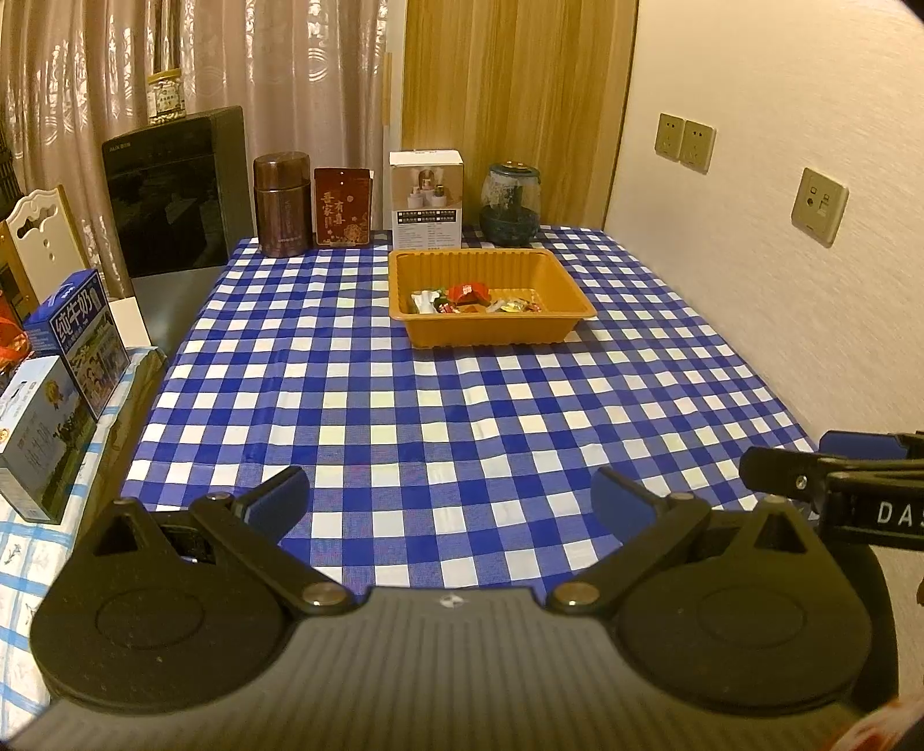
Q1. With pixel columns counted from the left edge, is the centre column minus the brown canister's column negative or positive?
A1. positive

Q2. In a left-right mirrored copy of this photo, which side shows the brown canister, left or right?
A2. right

